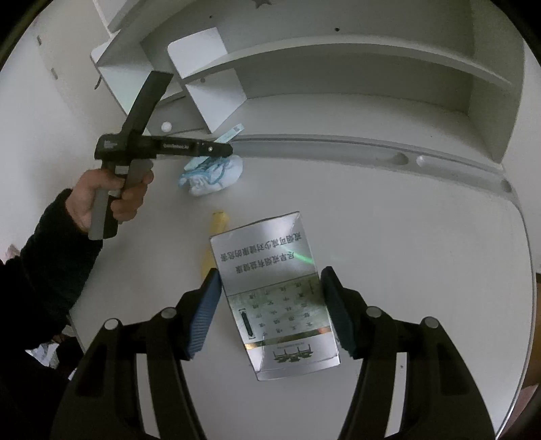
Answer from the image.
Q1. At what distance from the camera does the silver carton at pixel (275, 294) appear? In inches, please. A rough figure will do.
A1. 4 in

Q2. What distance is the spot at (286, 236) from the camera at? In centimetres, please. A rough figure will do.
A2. 10 cm

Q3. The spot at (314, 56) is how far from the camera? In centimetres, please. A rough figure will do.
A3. 28 cm

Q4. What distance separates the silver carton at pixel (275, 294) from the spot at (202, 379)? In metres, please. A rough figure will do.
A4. 0.12 m

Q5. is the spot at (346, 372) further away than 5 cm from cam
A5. yep

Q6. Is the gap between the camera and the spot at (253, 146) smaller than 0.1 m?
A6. nope

